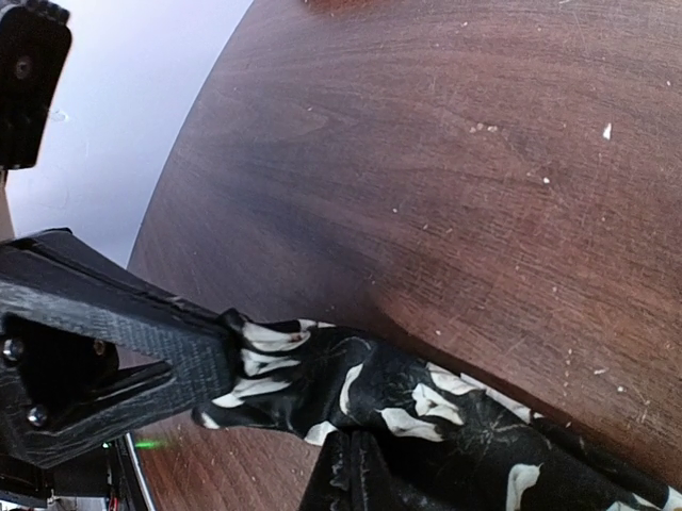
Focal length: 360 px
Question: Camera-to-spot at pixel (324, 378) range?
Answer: 9.9 centimetres

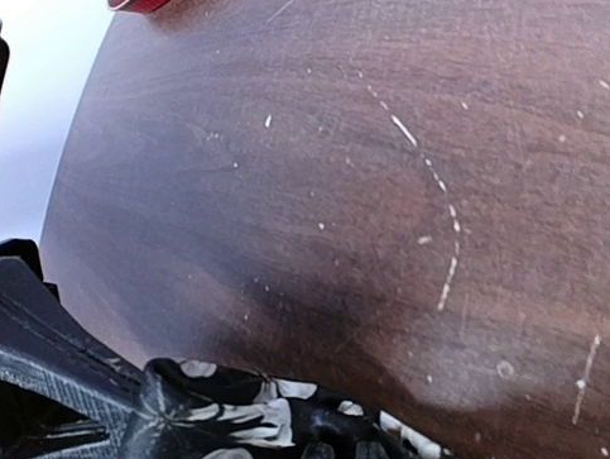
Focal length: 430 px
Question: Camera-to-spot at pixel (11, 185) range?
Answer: 40.9 centimetres

